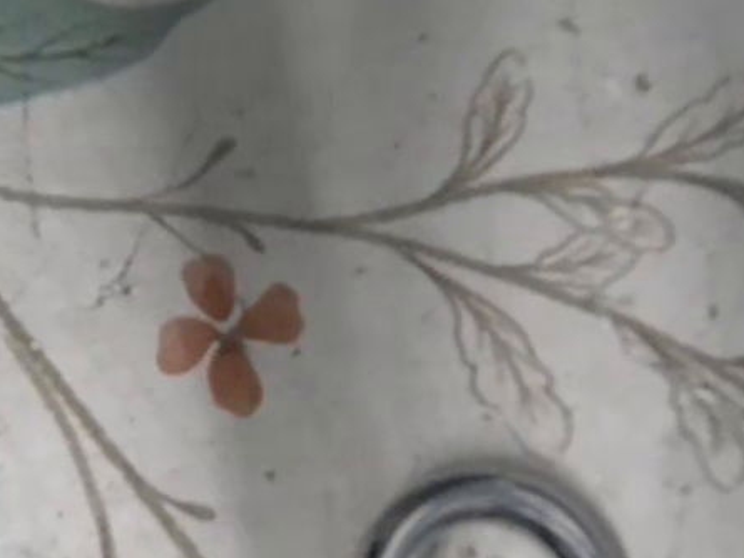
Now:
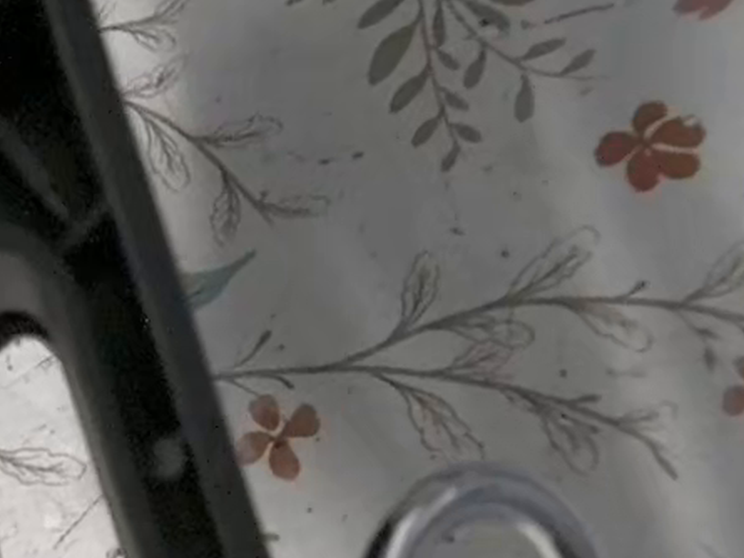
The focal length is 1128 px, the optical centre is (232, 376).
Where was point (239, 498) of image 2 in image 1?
moved
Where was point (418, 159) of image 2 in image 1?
out of view
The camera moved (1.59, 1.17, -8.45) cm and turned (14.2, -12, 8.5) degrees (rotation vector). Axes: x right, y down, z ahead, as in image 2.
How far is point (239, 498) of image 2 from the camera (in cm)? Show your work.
In image 1: it moved, so can't triangulate
Depth by eye: about 7.7 cm
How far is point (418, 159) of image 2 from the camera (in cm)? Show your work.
In image 1: out of view, so can't triangulate
Depth by eye: about 20.4 cm
